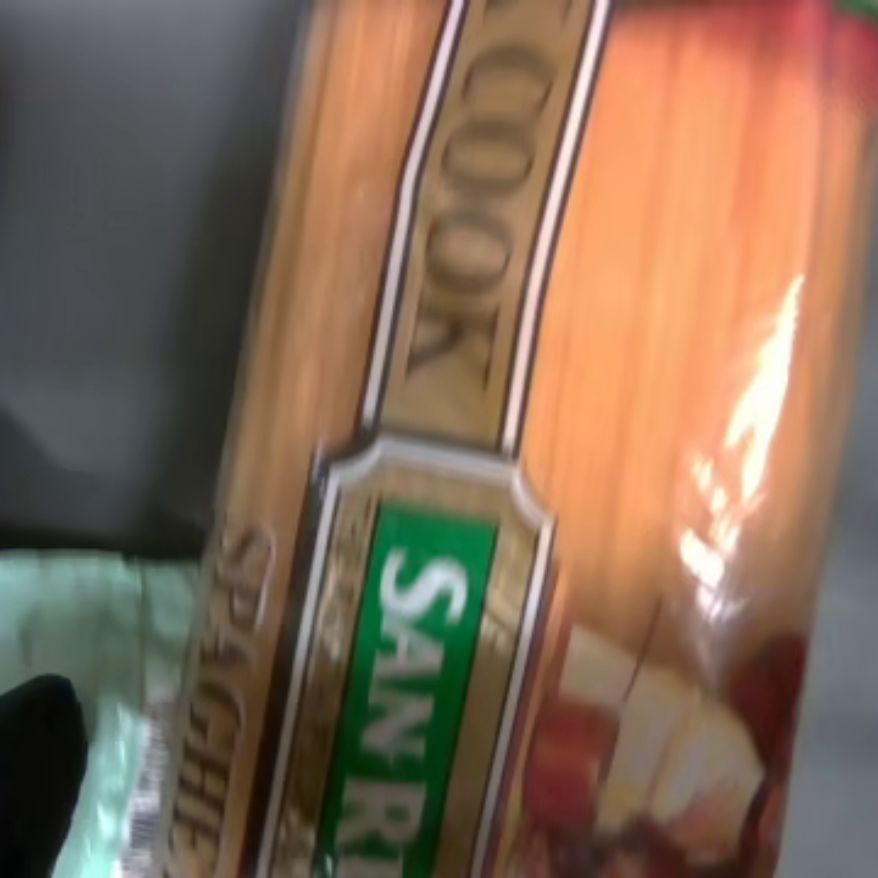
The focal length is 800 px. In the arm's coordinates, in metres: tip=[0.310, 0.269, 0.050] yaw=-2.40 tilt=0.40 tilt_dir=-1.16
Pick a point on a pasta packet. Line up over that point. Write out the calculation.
Pasta packet: pixel (542, 413)
Spot straight below the gripper: (475, 721)
Gap right in the image ≈ 0.006 m
Gap up in the image ≈ 0.038 m
Image right, in the arm's axes = (cos(yaw), sin(yaw)) = (cos(-2.40), sin(-2.40)) = (-0.737, -0.675)
Image up, in the arm's axes = (-sin(yaw), cos(yaw)) = (0.675, -0.737)
Move = gap right × image right + gap up × image up = 0.006 × (-0.737, -0.675) + 0.038 × (0.675, -0.737) = (0.021, -0.032) m
Target = tip + move = (0.310, 0.269) + (0.021, -0.032) = (0.331, 0.237) m
Distance to move = √(0.021² + (-0.032)²) = 0.038 m
Lined up before the move (within 0.02 m)? 0.038 ≥ 0.02, so no
